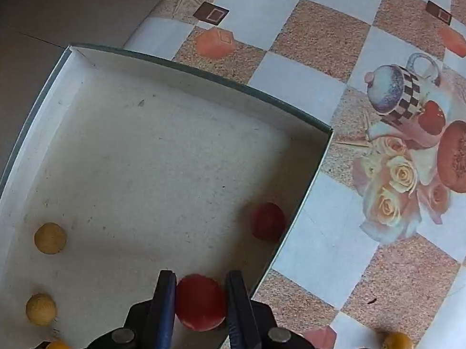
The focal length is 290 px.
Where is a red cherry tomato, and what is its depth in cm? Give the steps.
Position in the image: (199, 299)
Endpoints: (200, 274), (200, 331)
Apparent size = 331 - 274 = 57 px
Actual size ≈ 2.4 cm
Distance = focal length * actual size / apparent size = 290 * 2.4 / 57 = 12.2 cm
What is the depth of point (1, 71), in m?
1.27
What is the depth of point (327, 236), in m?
0.16
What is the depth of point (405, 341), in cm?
12.6
